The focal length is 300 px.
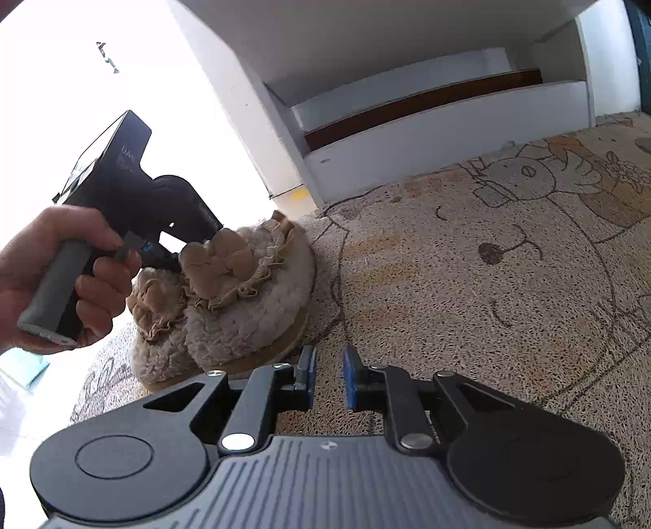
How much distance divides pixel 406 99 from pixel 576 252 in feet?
1.162

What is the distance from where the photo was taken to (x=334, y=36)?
0.231 meters

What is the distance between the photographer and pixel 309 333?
26.0 cm

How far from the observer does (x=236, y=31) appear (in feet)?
0.563

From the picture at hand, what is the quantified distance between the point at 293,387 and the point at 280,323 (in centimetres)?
14.8

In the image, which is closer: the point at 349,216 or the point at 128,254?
the point at 128,254

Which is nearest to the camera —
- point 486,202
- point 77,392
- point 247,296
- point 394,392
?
point 394,392

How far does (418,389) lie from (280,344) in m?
0.167

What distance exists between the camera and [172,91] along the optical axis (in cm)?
57.3

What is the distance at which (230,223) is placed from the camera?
54.6cm

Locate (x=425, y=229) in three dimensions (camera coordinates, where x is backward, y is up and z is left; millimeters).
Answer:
(-294, 53, -98)

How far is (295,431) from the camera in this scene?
0.197 m

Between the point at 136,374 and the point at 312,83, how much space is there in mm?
399

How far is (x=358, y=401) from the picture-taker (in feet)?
0.292

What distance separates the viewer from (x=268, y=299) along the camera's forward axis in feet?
0.782

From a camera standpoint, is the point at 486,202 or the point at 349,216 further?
the point at 349,216

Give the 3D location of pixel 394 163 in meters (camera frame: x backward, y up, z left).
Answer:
(-0.366, 0.152, -0.085)

